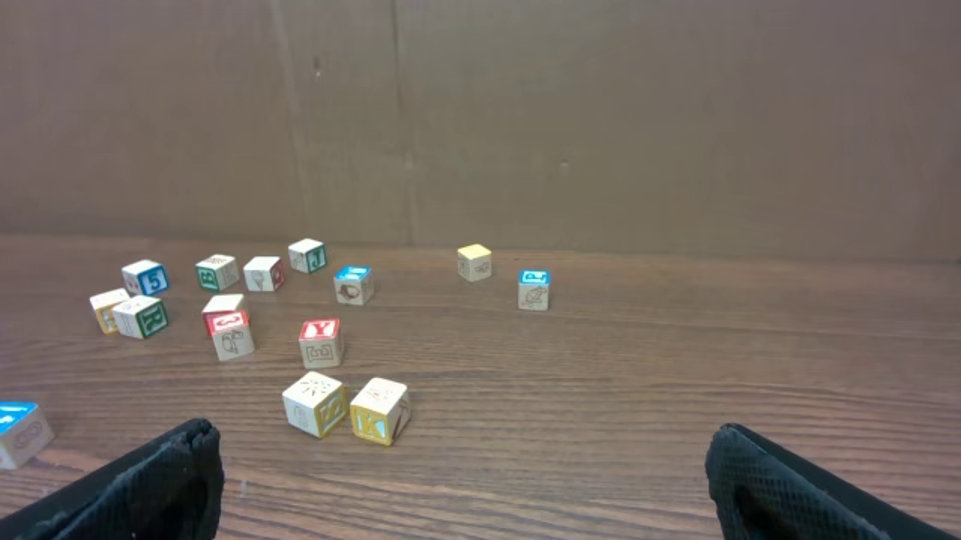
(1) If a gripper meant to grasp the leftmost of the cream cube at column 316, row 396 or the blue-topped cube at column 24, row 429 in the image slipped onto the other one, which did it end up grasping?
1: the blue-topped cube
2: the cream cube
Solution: 2
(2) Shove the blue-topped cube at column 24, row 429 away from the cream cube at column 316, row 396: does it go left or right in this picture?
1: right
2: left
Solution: 2
